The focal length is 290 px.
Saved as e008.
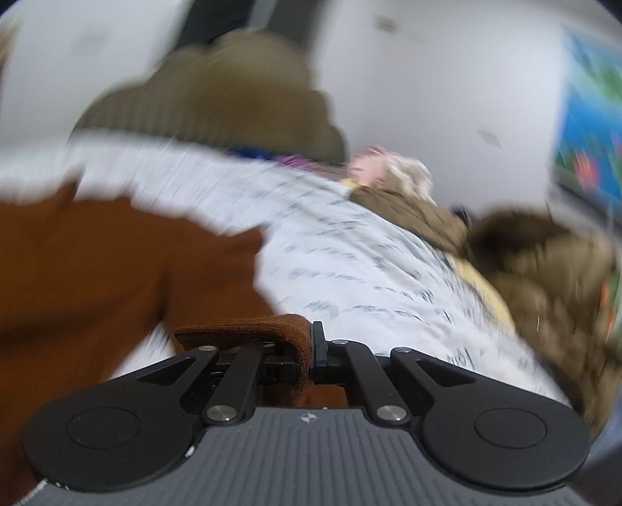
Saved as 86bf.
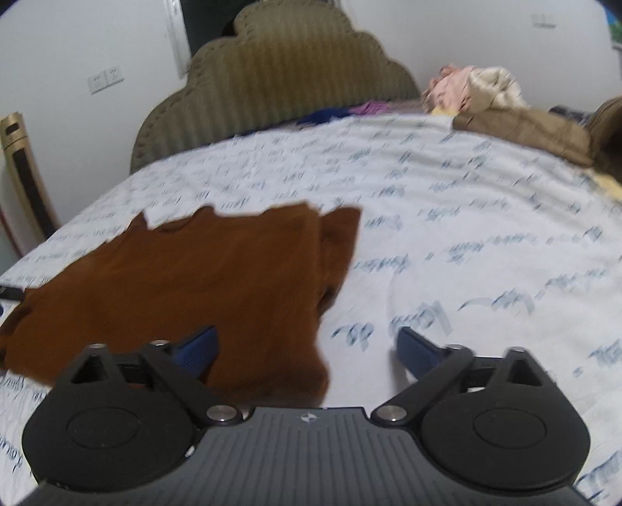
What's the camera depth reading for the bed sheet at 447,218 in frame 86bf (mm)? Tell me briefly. It's roughly 256 mm from the lens.
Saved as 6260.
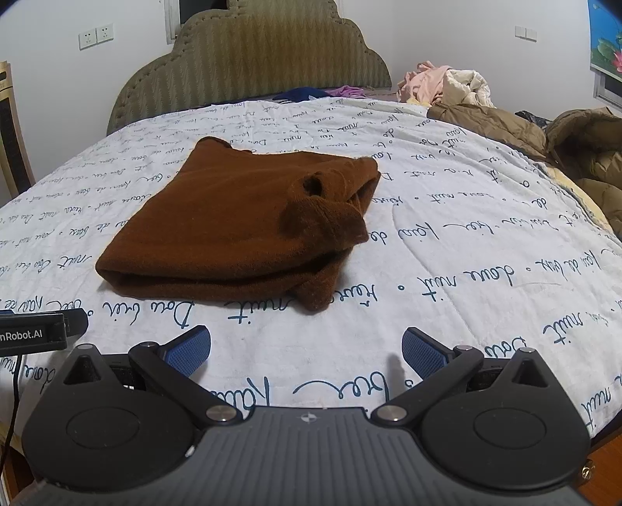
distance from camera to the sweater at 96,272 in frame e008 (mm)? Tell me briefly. About 209 mm.
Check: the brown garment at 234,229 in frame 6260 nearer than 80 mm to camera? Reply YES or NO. NO.
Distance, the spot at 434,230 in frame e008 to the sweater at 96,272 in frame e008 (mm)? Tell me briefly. About 574 mm apart.
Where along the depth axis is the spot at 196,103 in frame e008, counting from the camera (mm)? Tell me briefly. The camera is 1328 mm from the spot at 196,103 in frame e008.
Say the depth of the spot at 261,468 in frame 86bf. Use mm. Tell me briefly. The camera is 41 mm from the spot at 261,468 in frame 86bf.
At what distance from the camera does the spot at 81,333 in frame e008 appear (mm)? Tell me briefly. 149 mm from the camera.
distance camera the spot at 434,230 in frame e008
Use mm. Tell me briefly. The camera is 556 mm from the spot at 434,230 in frame e008.
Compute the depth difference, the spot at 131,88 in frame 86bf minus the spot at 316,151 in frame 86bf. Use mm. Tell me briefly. 451 mm more distance.
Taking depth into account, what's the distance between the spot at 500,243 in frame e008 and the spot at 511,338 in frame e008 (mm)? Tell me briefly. Just about 258 mm.
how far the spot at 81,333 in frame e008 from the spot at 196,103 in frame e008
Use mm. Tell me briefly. About 1555 mm apart.
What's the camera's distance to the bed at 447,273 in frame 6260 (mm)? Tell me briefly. Estimated at 204 mm.
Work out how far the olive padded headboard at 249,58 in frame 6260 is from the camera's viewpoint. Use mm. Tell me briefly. It's about 1287 mm away.
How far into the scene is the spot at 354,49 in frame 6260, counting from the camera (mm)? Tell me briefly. 1692 mm.
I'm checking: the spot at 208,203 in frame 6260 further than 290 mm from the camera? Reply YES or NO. NO.
